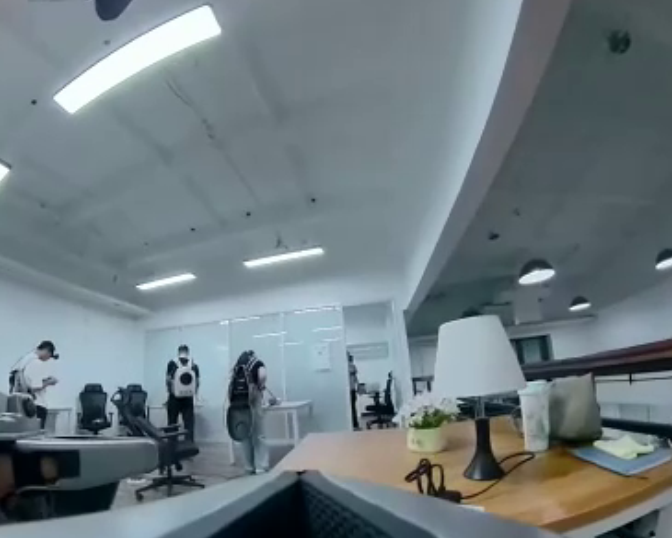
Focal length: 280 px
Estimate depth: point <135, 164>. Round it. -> I'd estimate 10ft.
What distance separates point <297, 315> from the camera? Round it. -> Estimated at 16ft.
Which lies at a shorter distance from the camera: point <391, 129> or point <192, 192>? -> Point <391, 129> is closer.
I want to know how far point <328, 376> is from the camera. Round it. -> Depth: 14ft.
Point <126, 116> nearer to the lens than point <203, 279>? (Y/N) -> Y
